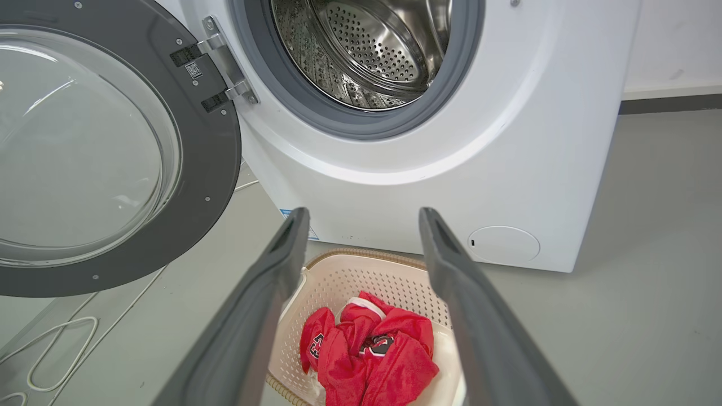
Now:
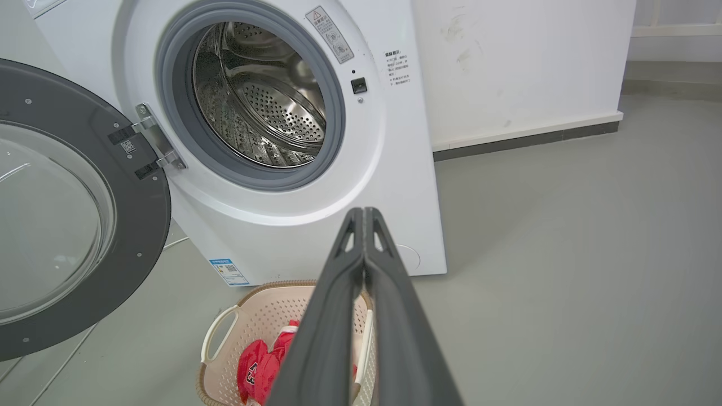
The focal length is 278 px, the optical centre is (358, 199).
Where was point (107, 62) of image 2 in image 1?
out of view
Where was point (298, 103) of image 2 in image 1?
[391, 30]
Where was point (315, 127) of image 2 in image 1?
[407, 63]
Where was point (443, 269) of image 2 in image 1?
[569, 267]
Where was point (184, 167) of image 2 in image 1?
[256, 101]
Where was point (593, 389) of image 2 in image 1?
out of view
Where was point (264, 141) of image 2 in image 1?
[345, 79]
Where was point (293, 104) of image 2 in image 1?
[385, 31]
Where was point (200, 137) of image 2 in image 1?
[275, 64]
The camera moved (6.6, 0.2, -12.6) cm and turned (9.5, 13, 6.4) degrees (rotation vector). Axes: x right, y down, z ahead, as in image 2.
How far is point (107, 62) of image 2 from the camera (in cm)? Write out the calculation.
Same point in image 1: out of view, so can't triangulate
Depth by eye ~ 45.3 cm
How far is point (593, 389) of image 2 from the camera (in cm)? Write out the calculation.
Same point in image 1: out of view, so can't triangulate
Depth by eye ~ 42.9 cm
